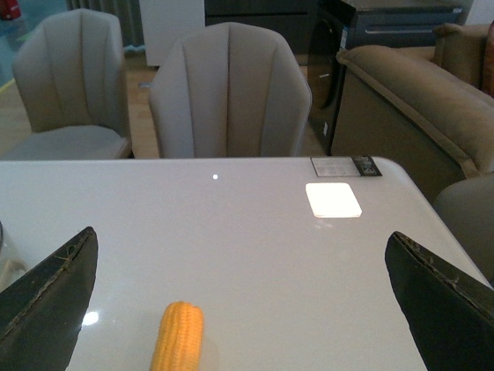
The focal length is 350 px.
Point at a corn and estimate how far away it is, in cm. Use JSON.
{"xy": [178, 336], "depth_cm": 37.9}
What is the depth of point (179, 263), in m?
0.545
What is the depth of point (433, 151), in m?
1.106
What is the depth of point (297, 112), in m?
1.044
